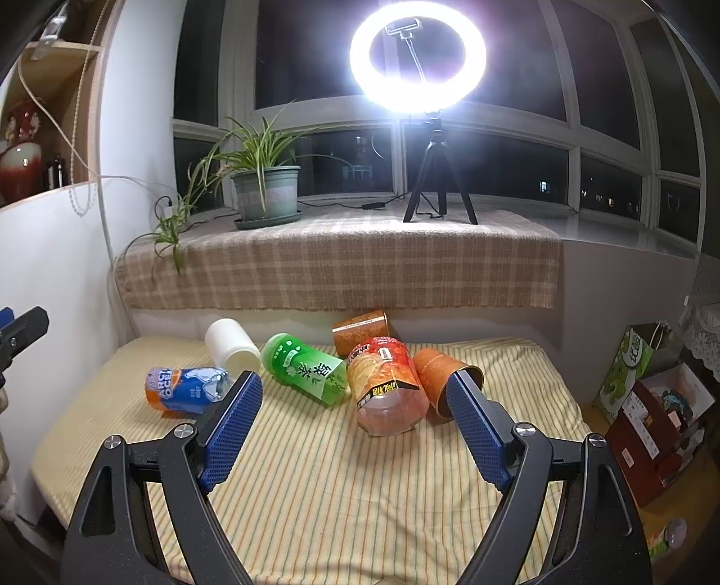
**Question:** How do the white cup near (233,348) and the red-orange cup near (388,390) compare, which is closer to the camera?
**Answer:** Of the white cup near (233,348) and the red-orange cup near (388,390), the lower depth value goes to the red-orange cup.

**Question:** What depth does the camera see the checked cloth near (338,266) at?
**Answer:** The checked cloth near (338,266) lies at roughly 16.4 in from the camera.

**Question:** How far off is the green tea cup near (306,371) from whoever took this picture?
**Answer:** Relative to the camera, the green tea cup near (306,371) sits at a depth of 12.7 in.

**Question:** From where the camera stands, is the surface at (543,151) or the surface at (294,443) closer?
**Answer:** Of the two, the surface at (543,151) and the surface at (294,443), the one nearest the camera is the surface at (294,443).

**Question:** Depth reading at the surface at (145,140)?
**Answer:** The depth at the surface at (145,140) is 19.3 in.

